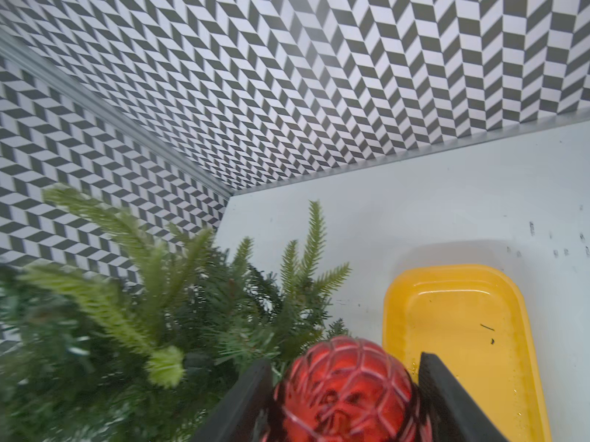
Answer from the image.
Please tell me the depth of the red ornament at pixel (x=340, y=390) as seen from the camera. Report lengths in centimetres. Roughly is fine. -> 7
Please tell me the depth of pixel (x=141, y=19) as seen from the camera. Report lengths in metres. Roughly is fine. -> 0.45
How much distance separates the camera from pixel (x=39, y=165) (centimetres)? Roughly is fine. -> 60
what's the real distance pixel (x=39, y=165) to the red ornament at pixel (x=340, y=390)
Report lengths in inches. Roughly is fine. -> 31
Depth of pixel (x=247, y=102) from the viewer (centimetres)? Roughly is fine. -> 52
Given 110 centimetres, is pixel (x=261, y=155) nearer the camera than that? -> yes
